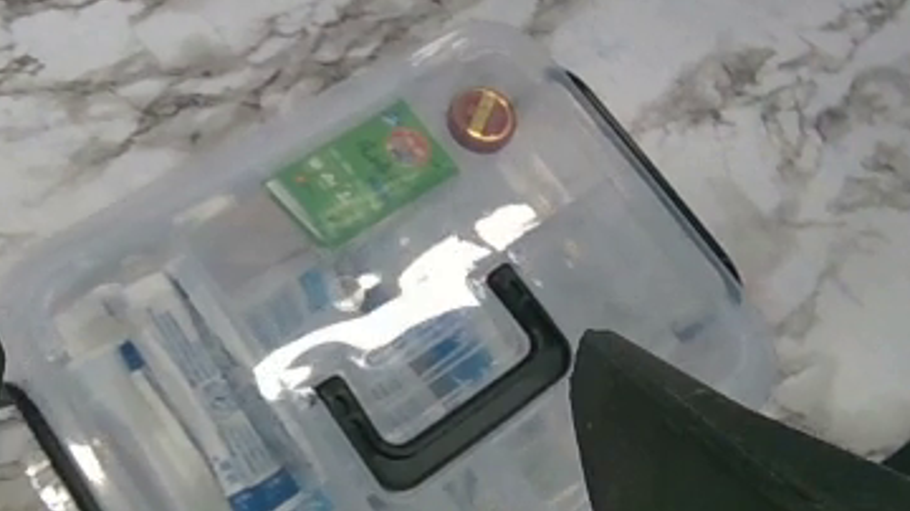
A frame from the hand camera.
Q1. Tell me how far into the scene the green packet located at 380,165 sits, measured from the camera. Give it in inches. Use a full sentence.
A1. The range from the camera to the green packet located at 380,165 is 13.2 inches.

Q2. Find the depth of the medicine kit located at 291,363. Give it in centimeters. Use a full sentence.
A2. Measured from the camera, the medicine kit located at 291,363 is 29.9 centimeters away.

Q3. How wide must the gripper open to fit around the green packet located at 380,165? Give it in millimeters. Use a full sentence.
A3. For the green packet located at 380,165, the width is 31 millimeters.

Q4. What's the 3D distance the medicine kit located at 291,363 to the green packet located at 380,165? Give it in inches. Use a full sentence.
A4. Measured in 3D, the distance from the medicine kit located at 291,363 to the green packet located at 380,165 is 3.0 inches.

